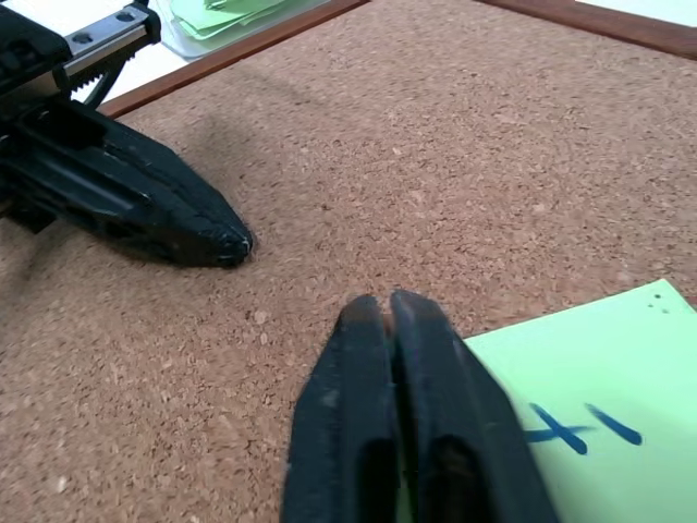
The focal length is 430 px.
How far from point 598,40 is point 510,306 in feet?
0.464

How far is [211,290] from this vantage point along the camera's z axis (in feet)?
0.415

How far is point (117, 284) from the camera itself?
13.5 centimetres

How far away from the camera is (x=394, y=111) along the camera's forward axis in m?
0.170

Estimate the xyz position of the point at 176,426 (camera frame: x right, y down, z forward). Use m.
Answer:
(-0.040, 0.038, 0.102)

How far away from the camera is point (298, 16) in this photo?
248 millimetres

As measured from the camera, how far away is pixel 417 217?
0.429 ft

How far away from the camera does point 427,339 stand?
0.255 feet

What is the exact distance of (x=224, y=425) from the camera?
3.92 inches

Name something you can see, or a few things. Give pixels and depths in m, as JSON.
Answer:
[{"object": "green note", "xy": [594, 409], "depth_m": 0.088}]

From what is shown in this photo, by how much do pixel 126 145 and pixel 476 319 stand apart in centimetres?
11.1

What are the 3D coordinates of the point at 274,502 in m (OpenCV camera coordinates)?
(-0.014, 0.049, 0.087)

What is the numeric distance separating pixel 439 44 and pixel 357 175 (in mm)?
99

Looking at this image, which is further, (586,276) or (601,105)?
(601,105)

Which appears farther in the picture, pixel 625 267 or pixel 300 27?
pixel 300 27

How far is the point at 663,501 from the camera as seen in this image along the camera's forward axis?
7.6cm

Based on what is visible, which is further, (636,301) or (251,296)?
(251,296)

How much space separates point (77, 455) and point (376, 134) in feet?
0.444
